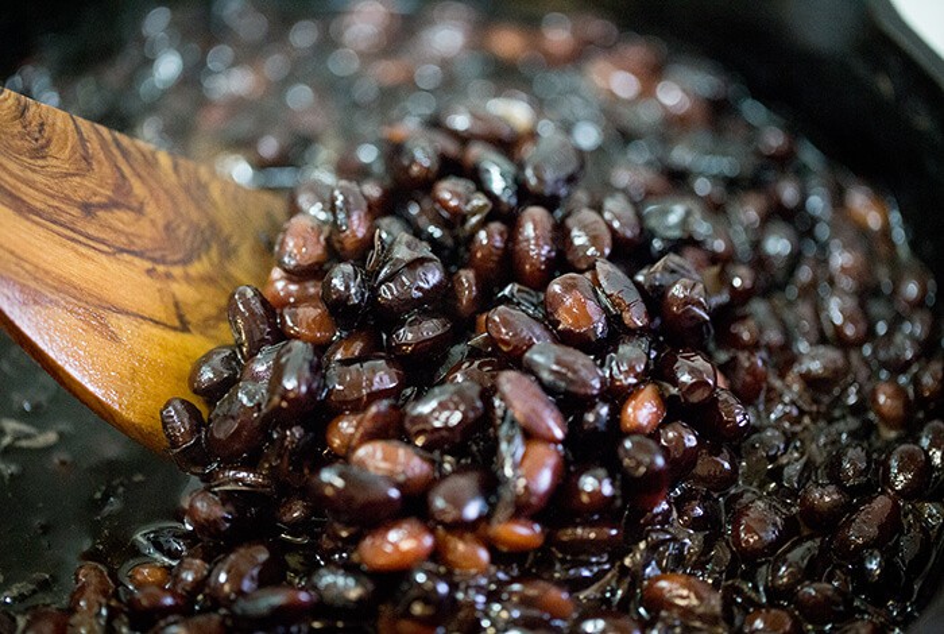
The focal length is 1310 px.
range to the black bean at (355, 495): 7.0 inches
the reddish brown bean at (533, 247) to the black bean at (355, 495) dist: 2.1 inches
sensor-to-reddish brown bean at (533, 247) distance: 8.1 inches
